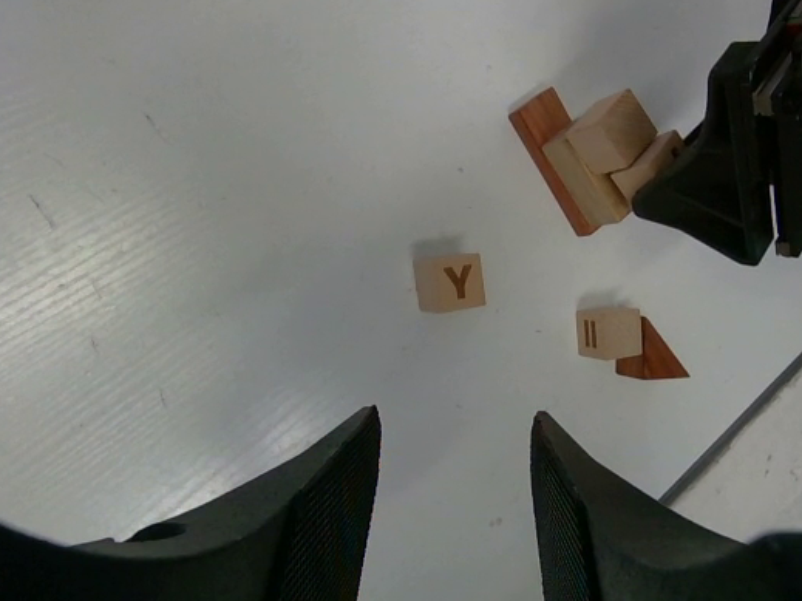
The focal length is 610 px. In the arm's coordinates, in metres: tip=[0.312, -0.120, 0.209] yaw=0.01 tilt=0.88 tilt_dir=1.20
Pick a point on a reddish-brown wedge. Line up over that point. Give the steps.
Reddish-brown wedge: pixel (651, 354)
Going straight down, the gripper lands at: (317, 351)
Error right in the picture ≈ 0.211 m
Error up in the picture ≈ -0.005 m
Picture right, in the arm's axes = (cos(yaw), sin(yaw)) = (cos(0.01), sin(0.01)) = (1.000, 0.010)
Picture up, in the arm's axes = (-sin(yaw), cos(yaw)) = (-0.010, 1.000)
Move = error right * picture right + error up * picture up = 0.211 * (1.000, 0.010) + (-0.005) * (-0.010, 1.000) = (0.211, -0.003) m
New position = tip + move = (0.312, -0.120) + (0.211, -0.003) = (0.523, -0.123) m
Length of the move = sqrt(0.211^2 + (-0.003)^2) = 0.211 m
Already lined up (within 0.02 m)? 0.211 >= 0.02, so no
